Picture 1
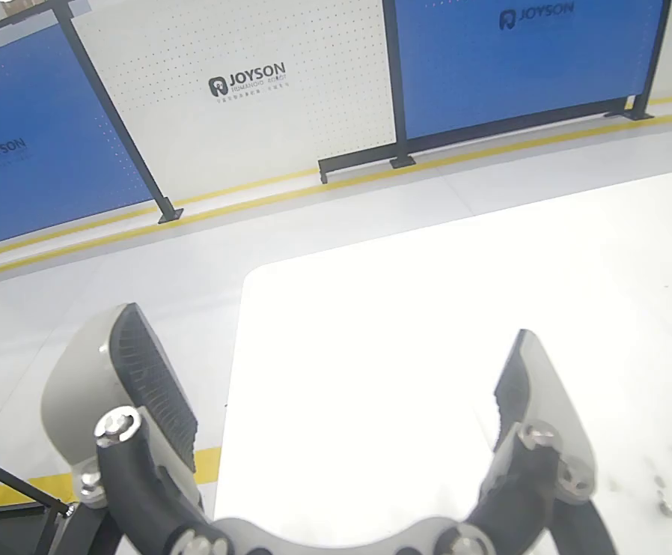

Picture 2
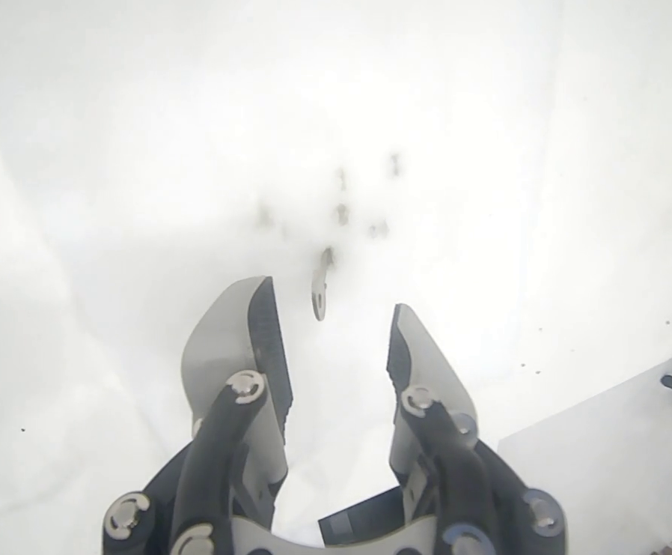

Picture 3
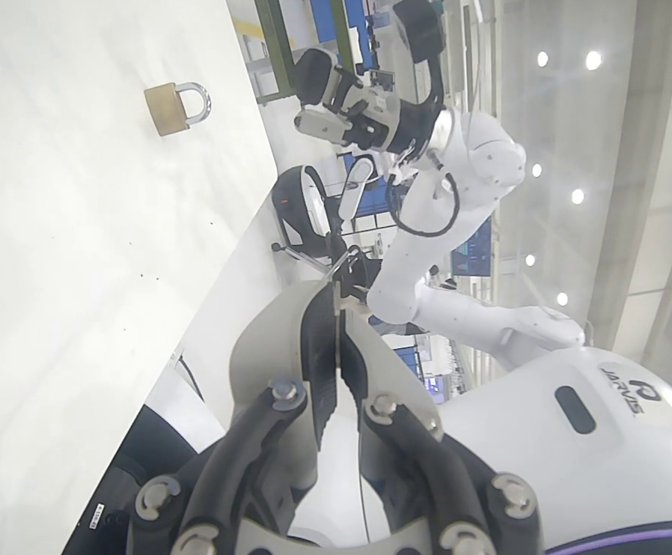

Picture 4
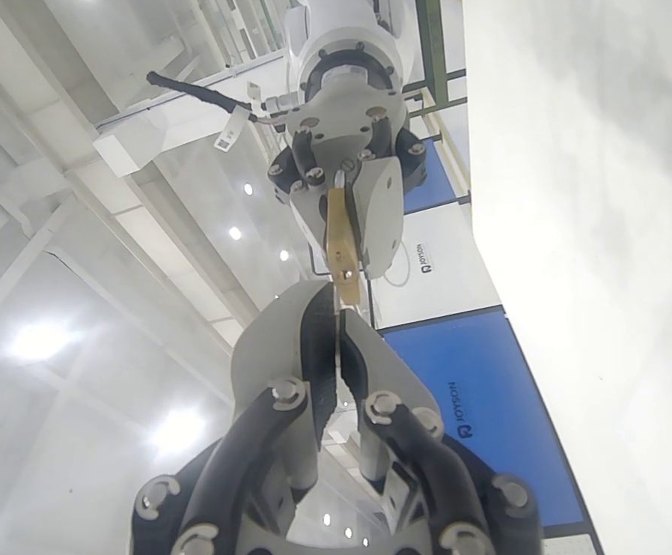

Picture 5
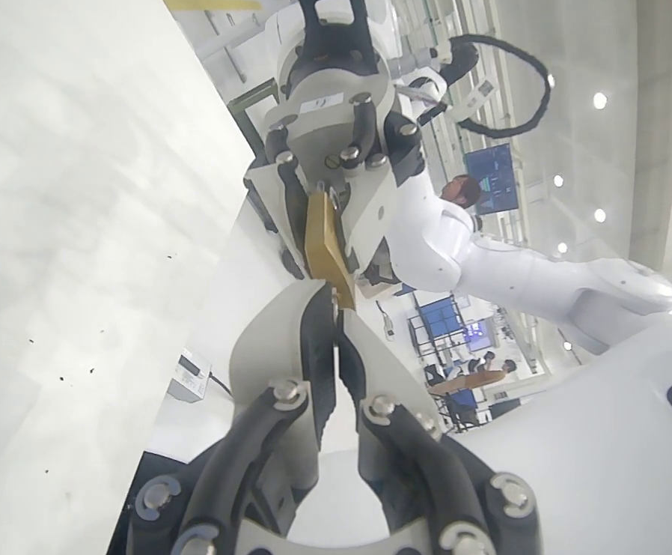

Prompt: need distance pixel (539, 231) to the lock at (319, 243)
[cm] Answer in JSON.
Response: {"value_cm": 630.5}

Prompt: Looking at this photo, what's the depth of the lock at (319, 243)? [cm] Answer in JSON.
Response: {"value_cm": 12.6}

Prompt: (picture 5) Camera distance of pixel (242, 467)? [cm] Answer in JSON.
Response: {"value_cm": 7.2}

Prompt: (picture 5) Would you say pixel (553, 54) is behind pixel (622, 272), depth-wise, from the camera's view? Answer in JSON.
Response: {"value": true}

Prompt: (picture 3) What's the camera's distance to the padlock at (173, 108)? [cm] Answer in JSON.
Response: {"value_cm": 37.9}

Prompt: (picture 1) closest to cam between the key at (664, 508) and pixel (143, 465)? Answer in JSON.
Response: {"value": "pixel (143, 465)"}

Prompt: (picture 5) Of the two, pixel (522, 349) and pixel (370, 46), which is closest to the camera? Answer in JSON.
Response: {"value": "pixel (370, 46)"}

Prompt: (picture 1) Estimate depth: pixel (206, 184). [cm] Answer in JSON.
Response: {"value_cm": 219.9}

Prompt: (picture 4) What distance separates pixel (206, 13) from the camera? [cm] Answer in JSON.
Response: {"value_cm": 486.2}

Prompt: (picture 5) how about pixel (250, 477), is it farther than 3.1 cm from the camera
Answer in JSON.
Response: {"value": true}

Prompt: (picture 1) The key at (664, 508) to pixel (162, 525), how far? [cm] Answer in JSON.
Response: {"value_cm": 30.1}

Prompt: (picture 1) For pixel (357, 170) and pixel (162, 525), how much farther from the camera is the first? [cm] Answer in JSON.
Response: {"value_cm": 216.3}

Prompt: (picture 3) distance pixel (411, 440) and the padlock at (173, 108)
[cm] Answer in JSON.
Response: {"value_cm": 40.9}

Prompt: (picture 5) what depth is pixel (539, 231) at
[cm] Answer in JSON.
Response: {"value_cm": 551.7}

